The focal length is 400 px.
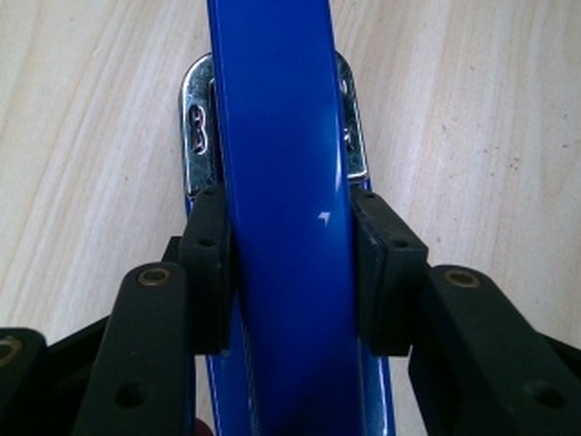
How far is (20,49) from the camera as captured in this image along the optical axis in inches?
5.44

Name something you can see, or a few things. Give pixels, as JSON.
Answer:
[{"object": "blue stapler", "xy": [284, 182]}]

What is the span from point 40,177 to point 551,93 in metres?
0.18

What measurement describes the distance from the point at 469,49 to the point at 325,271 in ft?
0.35

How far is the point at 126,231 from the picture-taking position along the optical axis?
0.415 ft

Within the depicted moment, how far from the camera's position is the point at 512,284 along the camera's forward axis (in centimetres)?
12.7

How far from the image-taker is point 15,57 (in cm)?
13.8

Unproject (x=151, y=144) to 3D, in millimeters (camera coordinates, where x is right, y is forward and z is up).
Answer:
(-48, 132, 25)

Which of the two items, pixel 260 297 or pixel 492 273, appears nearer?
pixel 260 297

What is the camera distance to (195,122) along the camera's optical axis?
0.387 feet

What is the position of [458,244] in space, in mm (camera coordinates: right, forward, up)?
(53, 129, -8)

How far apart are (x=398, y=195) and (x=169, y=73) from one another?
0.09 meters

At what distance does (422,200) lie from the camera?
131 millimetres

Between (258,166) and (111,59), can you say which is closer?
(258,166)

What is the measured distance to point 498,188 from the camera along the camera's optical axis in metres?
0.13

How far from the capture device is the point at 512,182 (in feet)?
0.44

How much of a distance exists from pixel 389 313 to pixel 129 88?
11.6 centimetres
